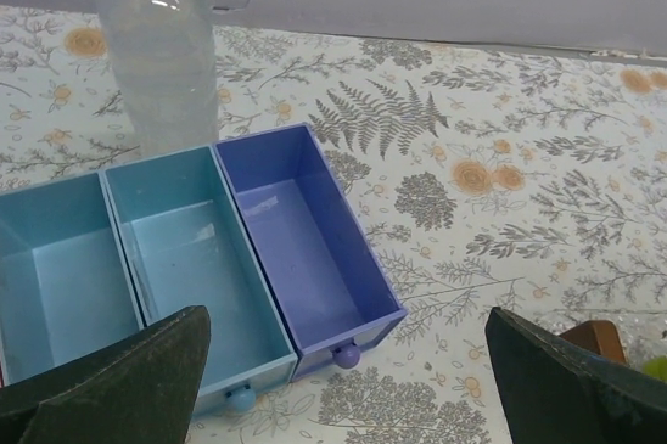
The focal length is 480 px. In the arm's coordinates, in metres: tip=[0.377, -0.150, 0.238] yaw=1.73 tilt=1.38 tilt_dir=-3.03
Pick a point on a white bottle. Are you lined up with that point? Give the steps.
White bottle: pixel (152, 7)
Going straight down, the gripper lands at: (284, 431)
Gap right in the image ≈ -0.101 m
Gap up in the image ≈ 0.186 m
Image right, in the arm's axes = (cos(yaw), sin(yaw)) = (cos(1.73), sin(1.73)) = (-0.159, 0.987)
Image up, in the arm's axes = (-sin(yaw), cos(yaw)) = (-0.987, -0.159)
Move = gap right × image right + gap up × image up = -0.101 × (-0.159, 0.987) + 0.186 × (-0.987, -0.159) = (-0.168, -0.129) m
Goal = tip + move = (0.377, -0.150) + (-0.168, -0.129) = (0.209, -0.279) m
Distance to move = √((-0.168)² + (-0.129)²) = 0.212 m
Lined up (within 0.02 m)? 0.212 ≥ 0.02, so no
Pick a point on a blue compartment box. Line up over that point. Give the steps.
Blue compartment box: pixel (340, 305)
Going straight down, the gripper lands at: (284, 431)
Gap right in the image ≈ 0.036 m
Gap up in the image ≈ 0.094 m
Image right, in the arm's axes = (cos(yaw), sin(yaw)) = (cos(1.73), sin(1.73)) = (-0.159, 0.987)
Image up, in the arm's axes = (-sin(yaw), cos(yaw)) = (-0.987, -0.159)
Move = gap right × image right + gap up × image up = 0.036 × (-0.159, 0.987) + 0.094 × (-0.987, -0.159) = (-0.099, 0.021) m
Goal = tip + move = (0.377, -0.150) + (-0.099, 0.021) = (0.278, -0.129) m
Distance to move = √((-0.099)² + 0.021²) = 0.101 m
Already lined up (within 0.02 m)? 0.101 ≥ 0.02, so no
